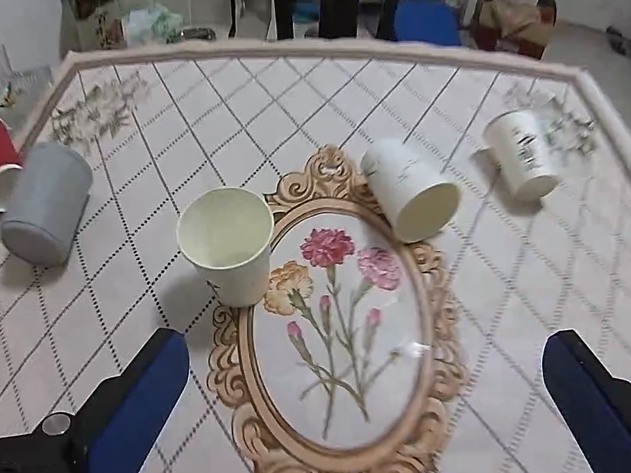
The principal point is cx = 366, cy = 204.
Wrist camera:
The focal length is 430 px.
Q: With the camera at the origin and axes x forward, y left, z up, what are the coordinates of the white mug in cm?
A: 42.1, -16.4, 5.8
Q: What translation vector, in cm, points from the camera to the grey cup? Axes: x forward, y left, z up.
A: 30.4, 28.3, 0.7
